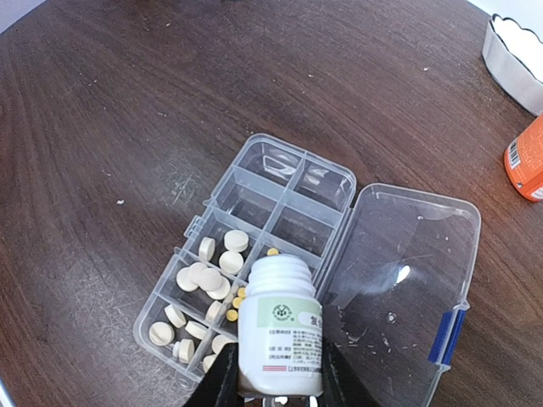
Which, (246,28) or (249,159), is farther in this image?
(246,28)

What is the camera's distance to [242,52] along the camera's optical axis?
0.22 m

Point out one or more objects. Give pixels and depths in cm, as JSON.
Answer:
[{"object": "small uncapped white bottle", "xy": [279, 326], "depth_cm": 7.9}]

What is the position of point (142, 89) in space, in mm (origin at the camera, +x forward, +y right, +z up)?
(199, -104, 88)

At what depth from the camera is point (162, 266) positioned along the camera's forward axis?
144 millimetres

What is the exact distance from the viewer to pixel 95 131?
0.595ft

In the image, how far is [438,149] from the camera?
181mm

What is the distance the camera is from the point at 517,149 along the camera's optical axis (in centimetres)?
16.1

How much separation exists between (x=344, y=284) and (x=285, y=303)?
0.217 ft

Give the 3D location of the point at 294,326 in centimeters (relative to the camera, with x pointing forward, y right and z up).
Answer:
(8.0, 0.6, -3.7)

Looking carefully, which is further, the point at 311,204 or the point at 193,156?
the point at 193,156

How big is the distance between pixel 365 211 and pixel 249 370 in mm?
107

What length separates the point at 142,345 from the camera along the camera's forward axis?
12.6cm

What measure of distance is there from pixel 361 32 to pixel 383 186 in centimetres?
17.3

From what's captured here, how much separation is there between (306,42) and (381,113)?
0.312ft

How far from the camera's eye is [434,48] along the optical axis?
237 mm

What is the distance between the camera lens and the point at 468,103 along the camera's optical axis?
0.20 m

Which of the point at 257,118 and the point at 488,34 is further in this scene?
the point at 488,34
